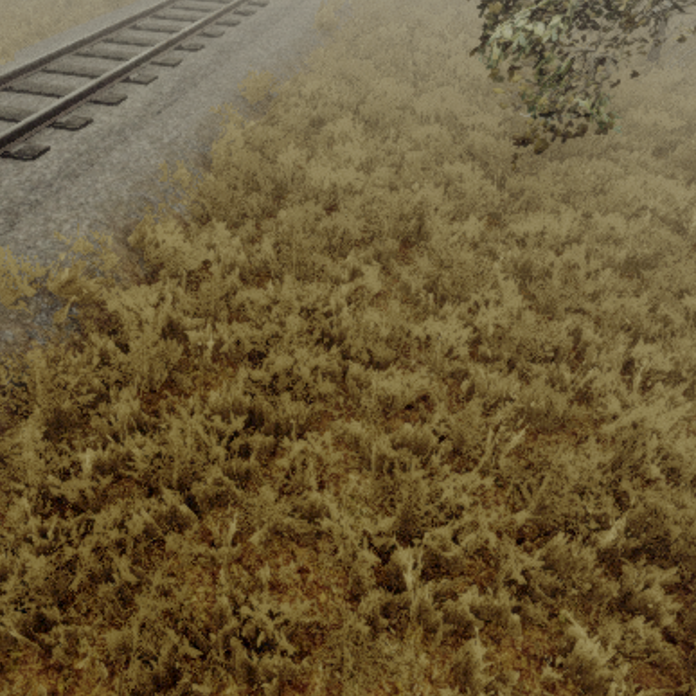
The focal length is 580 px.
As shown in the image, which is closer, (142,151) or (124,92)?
(142,151)

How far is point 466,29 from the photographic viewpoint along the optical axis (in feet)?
47.8

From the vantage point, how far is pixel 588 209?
24.8ft

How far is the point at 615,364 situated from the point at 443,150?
14.0ft

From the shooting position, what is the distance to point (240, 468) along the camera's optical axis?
4317 millimetres

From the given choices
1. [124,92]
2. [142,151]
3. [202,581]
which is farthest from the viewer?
[124,92]

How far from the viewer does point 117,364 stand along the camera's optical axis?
458 cm

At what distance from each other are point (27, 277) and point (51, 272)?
0.31 m

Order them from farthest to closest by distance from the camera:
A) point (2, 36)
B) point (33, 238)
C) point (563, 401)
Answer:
1. point (2, 36)
2. point (33, 238)
3. point (563, 401)

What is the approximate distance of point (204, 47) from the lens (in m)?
10.6

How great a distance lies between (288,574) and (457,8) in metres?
16.5

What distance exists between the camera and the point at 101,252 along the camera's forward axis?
5758 mm

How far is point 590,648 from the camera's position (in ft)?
11.7

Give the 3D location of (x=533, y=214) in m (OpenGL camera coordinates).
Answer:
(2.23, 1.67, -7.44)

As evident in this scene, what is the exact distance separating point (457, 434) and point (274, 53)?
380 inches

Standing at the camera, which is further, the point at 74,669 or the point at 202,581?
the point at 202,581

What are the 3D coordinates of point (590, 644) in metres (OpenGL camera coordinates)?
(1.34, -1.67, -3.57)

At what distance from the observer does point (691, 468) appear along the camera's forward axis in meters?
4.46

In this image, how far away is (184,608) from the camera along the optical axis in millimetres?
3663

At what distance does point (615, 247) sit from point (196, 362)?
5.09m

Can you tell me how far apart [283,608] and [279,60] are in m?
10.6

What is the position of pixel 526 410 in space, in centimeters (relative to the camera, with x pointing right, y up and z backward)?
(143, -50, -505)

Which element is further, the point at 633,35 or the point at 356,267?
the point at 633,35
